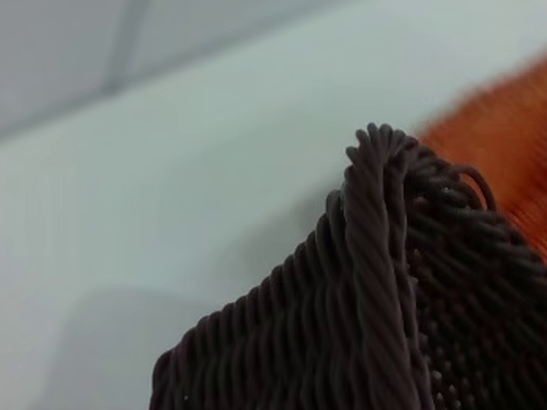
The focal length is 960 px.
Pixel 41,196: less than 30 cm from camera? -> nope
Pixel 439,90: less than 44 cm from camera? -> nope
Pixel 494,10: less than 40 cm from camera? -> nope
